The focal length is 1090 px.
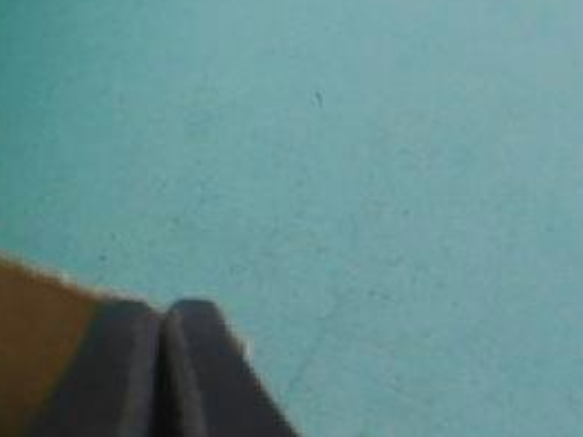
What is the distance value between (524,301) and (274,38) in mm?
150

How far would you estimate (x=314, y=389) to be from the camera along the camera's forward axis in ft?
1.393

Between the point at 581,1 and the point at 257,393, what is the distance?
44.5cm

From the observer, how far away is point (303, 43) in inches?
18.96

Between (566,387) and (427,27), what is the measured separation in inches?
6.38

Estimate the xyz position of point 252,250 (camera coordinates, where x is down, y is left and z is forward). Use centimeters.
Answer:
(1.3, 1.5, 44.1)

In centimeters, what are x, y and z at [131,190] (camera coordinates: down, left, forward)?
(-1.1, 6.5, 44.4)

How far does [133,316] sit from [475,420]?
332mm

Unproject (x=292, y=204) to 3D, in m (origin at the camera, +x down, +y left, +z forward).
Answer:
(-0.006, 0.000, 0.452)

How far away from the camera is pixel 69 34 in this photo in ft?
1.538

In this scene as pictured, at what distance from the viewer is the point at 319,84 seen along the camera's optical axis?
0.474 meters

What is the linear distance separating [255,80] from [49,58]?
0.296 ft

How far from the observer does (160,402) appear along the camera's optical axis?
0.335 feet

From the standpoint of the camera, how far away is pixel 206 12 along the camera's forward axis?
48.2 centimetres

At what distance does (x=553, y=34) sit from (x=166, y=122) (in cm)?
17.8

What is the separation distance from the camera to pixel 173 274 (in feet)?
1.420

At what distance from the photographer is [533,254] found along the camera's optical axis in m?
0.458

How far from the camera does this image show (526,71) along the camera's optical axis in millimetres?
491
